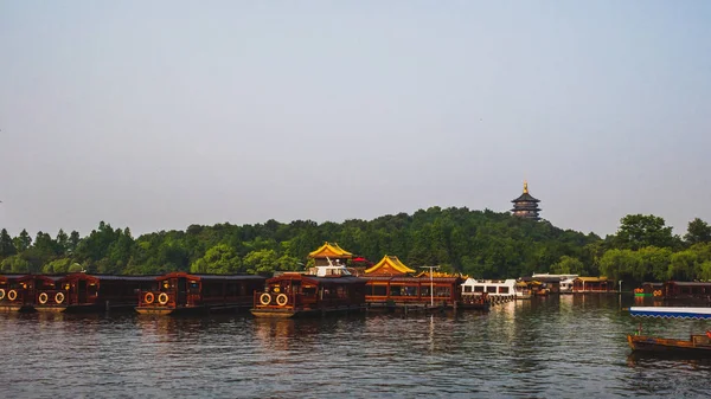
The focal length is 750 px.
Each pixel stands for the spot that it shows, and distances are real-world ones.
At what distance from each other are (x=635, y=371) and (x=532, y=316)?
39.5m

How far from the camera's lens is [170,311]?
7044 centimetres

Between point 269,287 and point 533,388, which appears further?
point 269,287

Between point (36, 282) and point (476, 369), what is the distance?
5589 cm

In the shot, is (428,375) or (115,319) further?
(115,319)

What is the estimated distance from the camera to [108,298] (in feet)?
256

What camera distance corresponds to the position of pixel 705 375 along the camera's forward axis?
36656 millimetres

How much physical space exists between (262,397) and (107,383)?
318 inches

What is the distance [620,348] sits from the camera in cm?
4788

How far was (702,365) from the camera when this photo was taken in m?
39.6

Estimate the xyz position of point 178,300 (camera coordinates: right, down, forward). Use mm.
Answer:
(-17223, 9793, 72688)

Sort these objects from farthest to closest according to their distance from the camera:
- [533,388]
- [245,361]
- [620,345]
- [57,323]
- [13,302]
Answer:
[13,302], [57,323], [620,345], [245,361], [533,388]

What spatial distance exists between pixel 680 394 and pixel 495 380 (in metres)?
8.16

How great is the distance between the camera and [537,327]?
64375mm

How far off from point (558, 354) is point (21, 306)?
55.3 meters

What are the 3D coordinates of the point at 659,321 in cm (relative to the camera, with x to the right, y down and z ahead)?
(2856, 1147, 7025)

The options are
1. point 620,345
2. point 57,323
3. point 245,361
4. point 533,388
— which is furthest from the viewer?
point 57,323

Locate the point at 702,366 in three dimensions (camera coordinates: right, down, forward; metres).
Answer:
(18.18, 8.76, 39.22)

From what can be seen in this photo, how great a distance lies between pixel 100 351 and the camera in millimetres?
45188

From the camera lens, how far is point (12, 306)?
7631 centimetres

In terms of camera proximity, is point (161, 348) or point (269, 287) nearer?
point (161, 348)

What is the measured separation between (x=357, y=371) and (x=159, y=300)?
3811 cm

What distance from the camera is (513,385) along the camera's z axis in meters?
34.9
